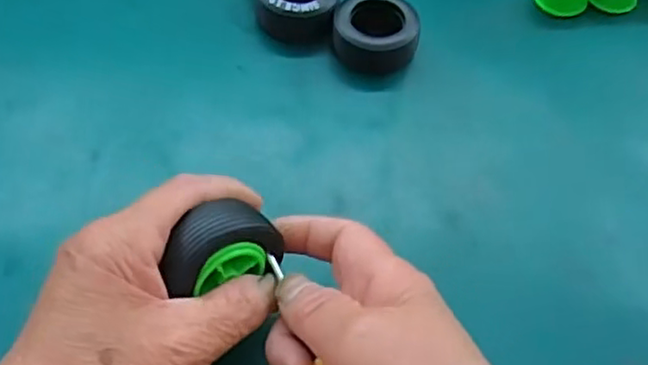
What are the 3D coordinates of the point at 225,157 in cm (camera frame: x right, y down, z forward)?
(-5.0, -1.3, 34.2)

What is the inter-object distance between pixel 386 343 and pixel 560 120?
0.221 metres

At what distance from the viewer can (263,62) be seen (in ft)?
1.266

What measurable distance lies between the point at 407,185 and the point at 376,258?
0.344 ft

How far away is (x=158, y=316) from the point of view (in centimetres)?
22.5

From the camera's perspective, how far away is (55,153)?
344 mm

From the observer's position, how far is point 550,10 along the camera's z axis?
428 mm

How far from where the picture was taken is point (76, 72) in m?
0.376

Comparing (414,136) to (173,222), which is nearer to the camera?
(173,222)

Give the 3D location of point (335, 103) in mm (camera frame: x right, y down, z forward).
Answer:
(6, -43, 371)

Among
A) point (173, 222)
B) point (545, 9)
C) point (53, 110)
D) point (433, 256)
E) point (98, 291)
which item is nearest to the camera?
point (98, 291)

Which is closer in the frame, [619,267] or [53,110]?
[619,267]

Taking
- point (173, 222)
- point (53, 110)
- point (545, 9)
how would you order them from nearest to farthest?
point (173, 222) < point (53, 110) < point (545, 9)

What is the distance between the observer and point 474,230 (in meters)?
0.330

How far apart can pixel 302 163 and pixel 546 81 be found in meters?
0.158

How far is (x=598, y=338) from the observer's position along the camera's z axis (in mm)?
300

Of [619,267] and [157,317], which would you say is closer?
[157,317]

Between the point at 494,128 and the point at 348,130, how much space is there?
81 millimetres

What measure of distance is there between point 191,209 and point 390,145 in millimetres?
140

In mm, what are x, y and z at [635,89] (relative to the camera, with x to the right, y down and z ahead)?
(186, -56, 397)

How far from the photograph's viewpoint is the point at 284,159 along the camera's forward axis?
34.6 cm

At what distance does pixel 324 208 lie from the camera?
0.332 m

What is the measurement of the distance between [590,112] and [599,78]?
3.2cm
